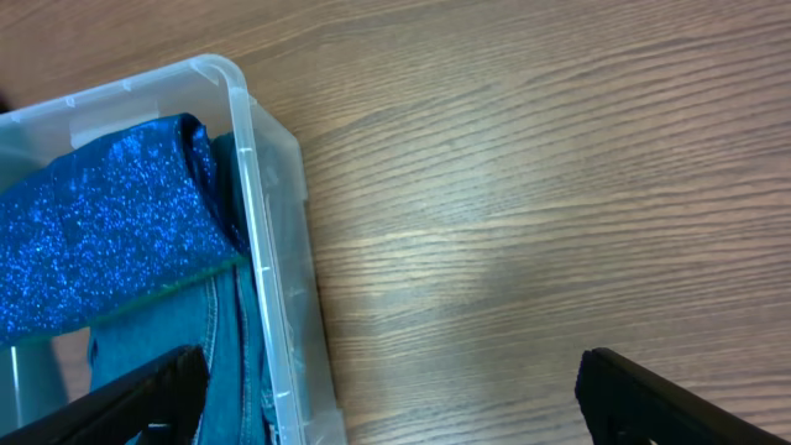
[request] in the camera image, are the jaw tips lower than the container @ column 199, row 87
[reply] Yes.
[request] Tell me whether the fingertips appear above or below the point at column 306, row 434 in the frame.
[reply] Above.
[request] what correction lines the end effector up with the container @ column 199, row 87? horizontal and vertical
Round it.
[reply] Left by 15cm, up by 4cm.
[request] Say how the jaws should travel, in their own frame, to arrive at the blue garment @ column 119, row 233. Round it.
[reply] Left by 20cm, down by 6cm, forward by 19cm.
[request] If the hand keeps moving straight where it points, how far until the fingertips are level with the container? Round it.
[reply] 25cm.
